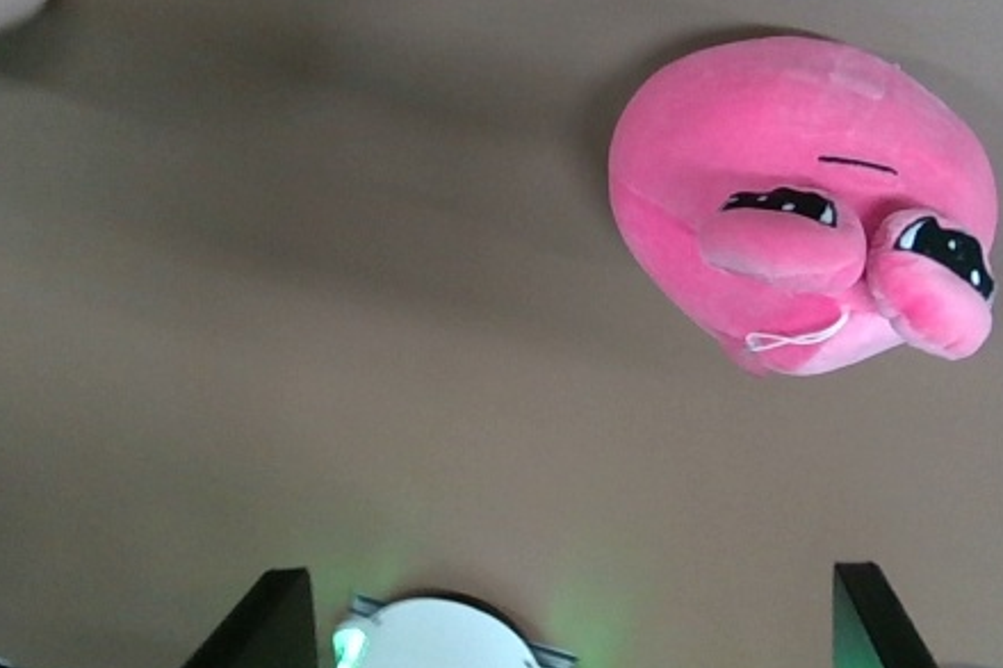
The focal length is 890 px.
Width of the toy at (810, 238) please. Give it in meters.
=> 0.178 meters, roughly.
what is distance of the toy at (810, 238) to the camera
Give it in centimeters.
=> I'd estimate 31.1 centimeters.
